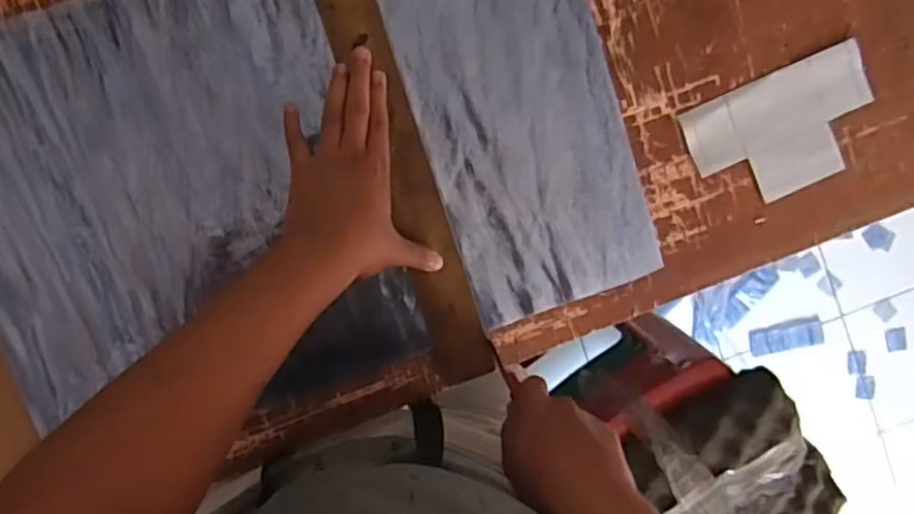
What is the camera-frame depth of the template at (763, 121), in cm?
56.9
